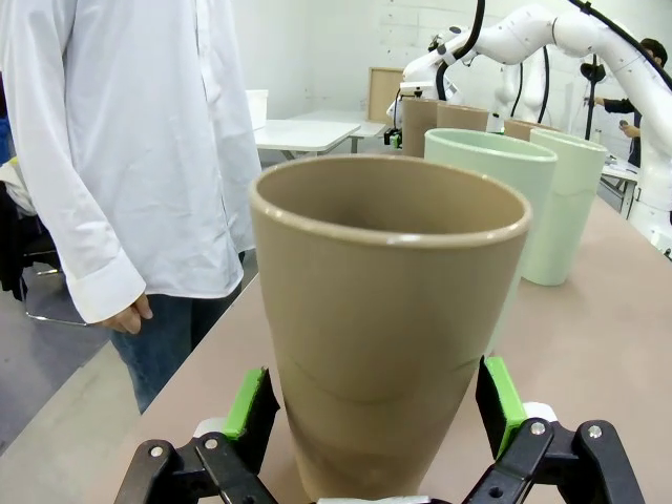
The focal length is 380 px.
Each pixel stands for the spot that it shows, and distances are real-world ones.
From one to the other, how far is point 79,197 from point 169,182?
0.126 m

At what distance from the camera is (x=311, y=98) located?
3.536 meters

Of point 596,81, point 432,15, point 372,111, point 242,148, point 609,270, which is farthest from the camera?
point 432,15

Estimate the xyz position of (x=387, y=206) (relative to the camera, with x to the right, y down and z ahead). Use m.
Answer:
(0.018, -0.018, 0.131)

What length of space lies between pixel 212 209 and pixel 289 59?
280.2 centimetres

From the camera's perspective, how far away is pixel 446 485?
0.177 metres

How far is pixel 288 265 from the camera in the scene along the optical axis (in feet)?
0.255

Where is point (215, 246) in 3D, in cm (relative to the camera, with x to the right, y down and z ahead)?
(-16.6, -1.7, 50.7)

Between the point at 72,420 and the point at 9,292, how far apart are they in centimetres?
139.0

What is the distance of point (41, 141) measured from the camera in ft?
1.033

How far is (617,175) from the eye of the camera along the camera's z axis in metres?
1.618

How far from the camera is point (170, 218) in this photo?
18.57 inches

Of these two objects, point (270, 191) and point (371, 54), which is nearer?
point (270, 191)

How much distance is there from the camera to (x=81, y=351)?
1483 mm

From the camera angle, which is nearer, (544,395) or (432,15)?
(544,395)

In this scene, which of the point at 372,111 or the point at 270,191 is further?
the point at 372,111

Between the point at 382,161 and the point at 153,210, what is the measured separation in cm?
42.2

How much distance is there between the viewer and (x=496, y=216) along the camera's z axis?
0.345 feet

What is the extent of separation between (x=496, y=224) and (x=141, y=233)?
47.1 centimetres

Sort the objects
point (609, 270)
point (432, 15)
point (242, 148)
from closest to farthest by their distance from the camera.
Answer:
point (609, 270) → point (242, 148) → point (432, 15)

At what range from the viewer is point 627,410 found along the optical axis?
209mm

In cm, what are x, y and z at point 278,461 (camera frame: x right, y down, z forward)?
(-3.3, 11.4, 19.2)

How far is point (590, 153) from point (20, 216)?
7.370 ft
